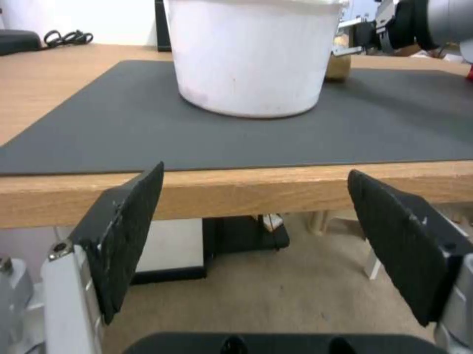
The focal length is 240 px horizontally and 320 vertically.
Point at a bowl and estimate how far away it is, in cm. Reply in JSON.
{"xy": [251, 54], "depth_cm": 24.2}
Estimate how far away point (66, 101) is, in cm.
29.0
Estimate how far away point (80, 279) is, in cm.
6.8
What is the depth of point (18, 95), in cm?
30.1
